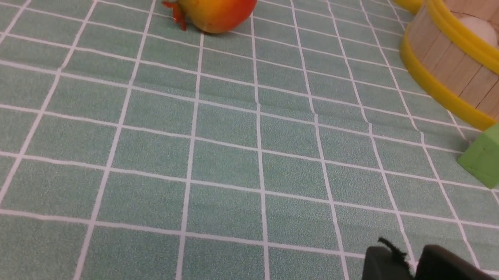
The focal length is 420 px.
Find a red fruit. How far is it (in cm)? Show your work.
Pixel: (217, 14)
Opposite edges: (173, 17), (249, 17)
Size in the image = 249 - 173 = 76 px
Actual size ≈ 6.7 cm
Distance = focal length × actual size / size in the image = 420 × 6.7 / 76 = 37.0 cm
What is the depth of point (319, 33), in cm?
44.4
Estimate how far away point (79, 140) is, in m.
0.255
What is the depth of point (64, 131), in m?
0.257
